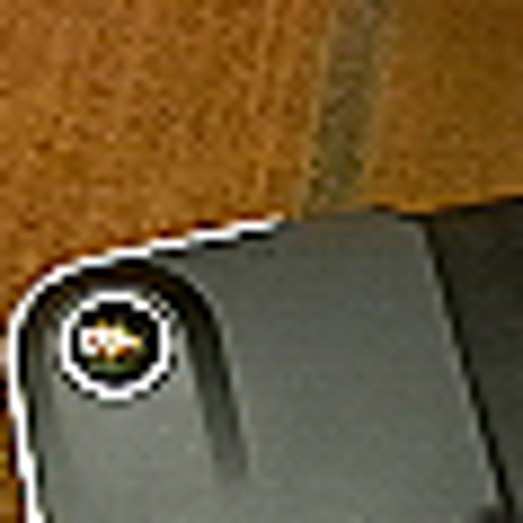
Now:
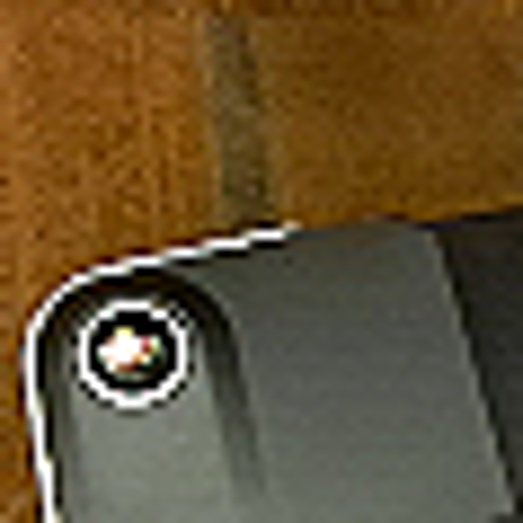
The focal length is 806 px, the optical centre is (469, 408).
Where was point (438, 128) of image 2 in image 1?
out of view
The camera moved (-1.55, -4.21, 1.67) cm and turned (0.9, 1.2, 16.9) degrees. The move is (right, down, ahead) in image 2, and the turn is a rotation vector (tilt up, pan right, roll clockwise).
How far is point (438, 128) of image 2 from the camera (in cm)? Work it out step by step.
Same point in image 1: out of view, so can't triangulate
Estimated depth: about 77.2 cm
